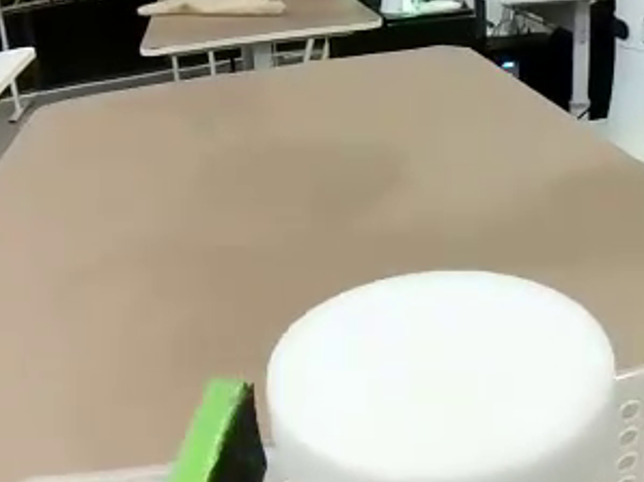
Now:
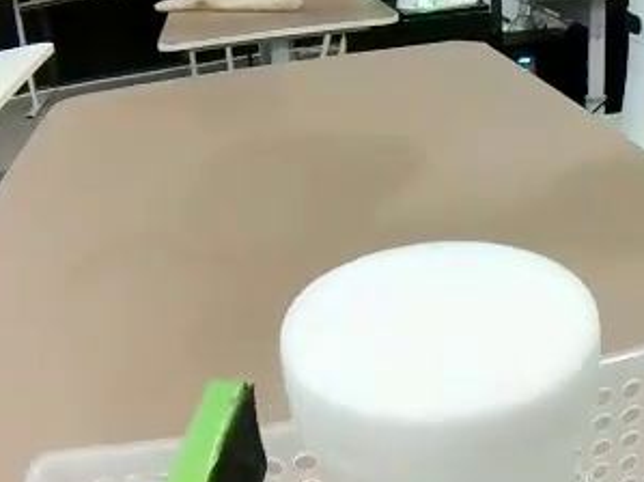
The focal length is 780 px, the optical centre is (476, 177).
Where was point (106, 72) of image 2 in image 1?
[89, 76]
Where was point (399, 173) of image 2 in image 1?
[385, 181]
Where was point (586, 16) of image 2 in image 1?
[571, 20]
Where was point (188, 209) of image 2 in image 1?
[171, 218]
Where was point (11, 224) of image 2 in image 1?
out of view
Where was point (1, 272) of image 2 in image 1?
out of view
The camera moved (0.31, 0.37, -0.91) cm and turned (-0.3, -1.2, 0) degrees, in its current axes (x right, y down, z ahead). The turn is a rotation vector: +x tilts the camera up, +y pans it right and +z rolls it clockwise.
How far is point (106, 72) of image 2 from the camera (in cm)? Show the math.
In image 1: (89, 76)
Lens distortion: too large to triangulate
Depth ≈ 468.5 cm
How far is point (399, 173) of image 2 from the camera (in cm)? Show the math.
In image 1: (385, 181)
Lens distortion: small
With the camera's turn undone = (385, 181) rotated by (0.3, 1.2, 0) degrees = (402, 177)
Shift in y = 177 − 173 = 4 px, too small to triangulate
Depth ≈ 64.6 cm
